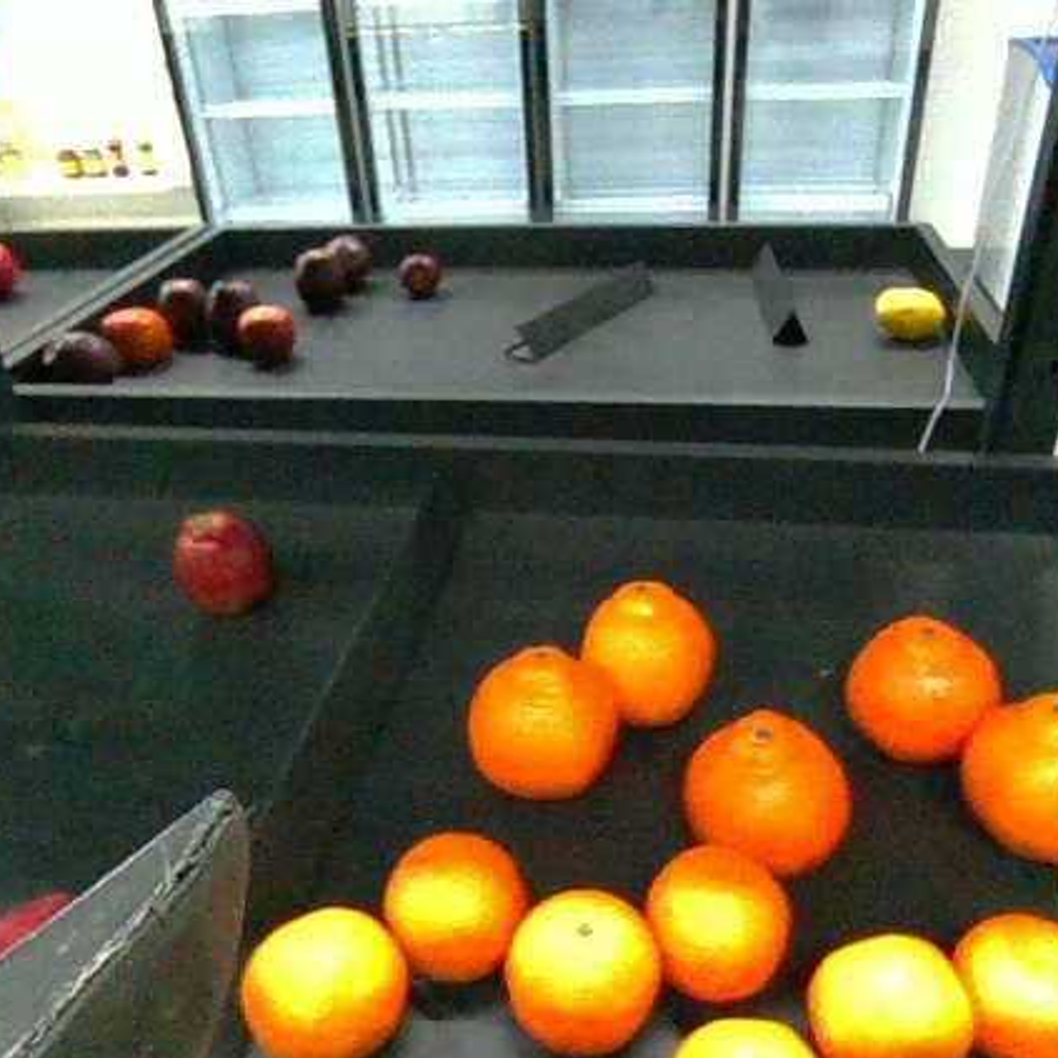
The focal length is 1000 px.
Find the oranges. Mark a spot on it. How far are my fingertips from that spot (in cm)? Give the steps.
Where the fingertips would meet: at (652, 836), depth ≈ 10.0 cm
Oranges: at (579, 966), depth ≈ 47.6 cm
Forward = object depth - fingertip depth = 47.6 - 10.0 = 37.6 cm
Right of the fingertips ≈ -0.5 cm
Down from the fingertips ≈ 14.7 cm
Straight-line distance = sqrt(forward^2 + right^2 + down^2) = sqrt(37.6^2 + (-0.5)^2 + 14.7^2) = 40.4 cm
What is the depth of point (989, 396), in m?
0.959
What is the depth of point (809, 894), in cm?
57.2
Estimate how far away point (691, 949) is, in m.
0.498
